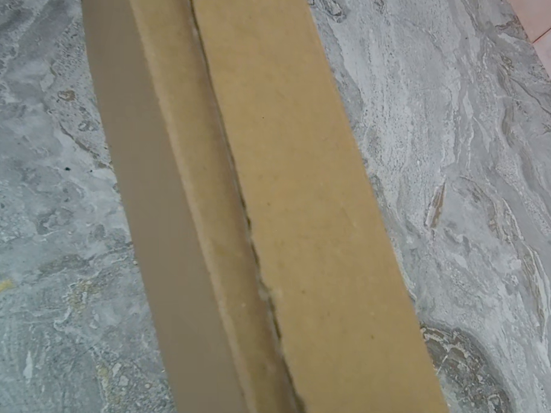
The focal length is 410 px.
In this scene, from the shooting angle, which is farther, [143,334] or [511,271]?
[511,271]

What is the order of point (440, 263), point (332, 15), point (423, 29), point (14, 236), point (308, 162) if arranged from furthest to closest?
point (423, 29) > point (332, 15) > point (440, 263) > point (14, 236) > point (308, 162)

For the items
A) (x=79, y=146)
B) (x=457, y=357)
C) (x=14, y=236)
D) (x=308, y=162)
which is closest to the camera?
(x=308, y=162)

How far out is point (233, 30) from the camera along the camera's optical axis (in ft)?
0.36

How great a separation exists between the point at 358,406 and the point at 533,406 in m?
0.31

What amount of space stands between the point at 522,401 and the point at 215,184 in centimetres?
33.4

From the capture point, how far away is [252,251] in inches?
3.56

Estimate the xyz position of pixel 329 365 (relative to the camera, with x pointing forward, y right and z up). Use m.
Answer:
(0.086, 0.012, -0.032)

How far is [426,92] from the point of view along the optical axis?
1.260 ft

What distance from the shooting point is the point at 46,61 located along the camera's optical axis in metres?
0.28

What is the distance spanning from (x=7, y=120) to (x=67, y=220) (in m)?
0.06

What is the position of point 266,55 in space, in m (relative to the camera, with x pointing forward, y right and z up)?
(0.111, -0.001, 0.037)

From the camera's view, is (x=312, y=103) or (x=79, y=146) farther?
(x=79, y=146)

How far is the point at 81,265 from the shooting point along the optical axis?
9.51 inches

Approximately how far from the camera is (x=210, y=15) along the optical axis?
10.7cm

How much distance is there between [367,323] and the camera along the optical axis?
0.10 m

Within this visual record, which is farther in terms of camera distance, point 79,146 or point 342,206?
point 79,146

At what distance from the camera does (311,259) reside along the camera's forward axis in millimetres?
94

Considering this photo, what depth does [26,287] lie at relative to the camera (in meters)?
0.23

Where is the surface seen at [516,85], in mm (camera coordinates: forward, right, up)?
(441, 283, 133)

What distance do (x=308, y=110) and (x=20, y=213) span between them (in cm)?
19.5

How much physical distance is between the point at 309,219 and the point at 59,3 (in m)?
0.27

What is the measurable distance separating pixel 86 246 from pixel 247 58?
6.96 inches
